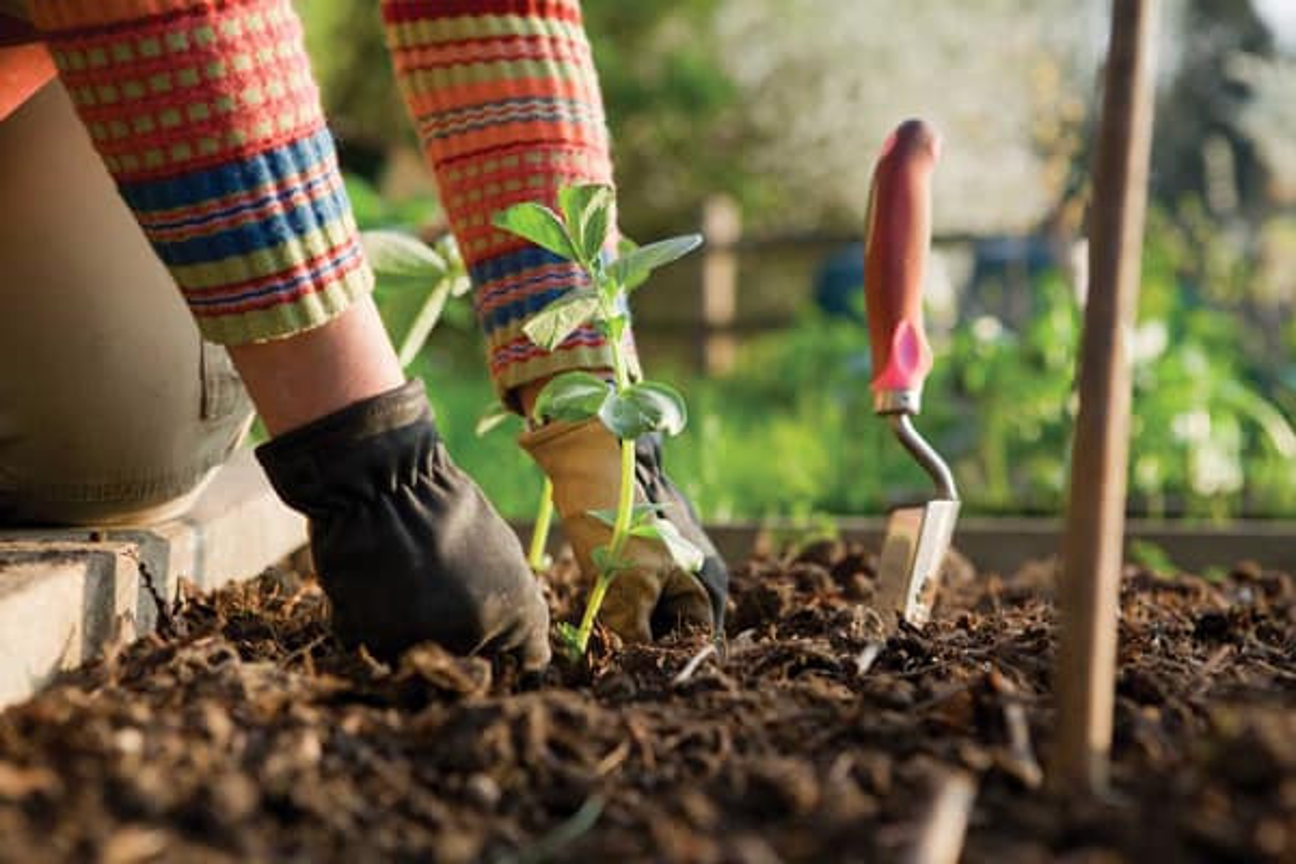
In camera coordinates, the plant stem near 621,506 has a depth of 92.3 centimetres.
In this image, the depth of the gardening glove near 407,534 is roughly 86.6 centimetres.
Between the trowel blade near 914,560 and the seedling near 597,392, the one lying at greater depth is the trowel blade.
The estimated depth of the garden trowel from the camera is 100.9 centimetres.
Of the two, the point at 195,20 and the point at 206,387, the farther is the point at 206,387.
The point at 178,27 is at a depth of 82.1 centimetres.
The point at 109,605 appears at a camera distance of 93.4 centimetres.
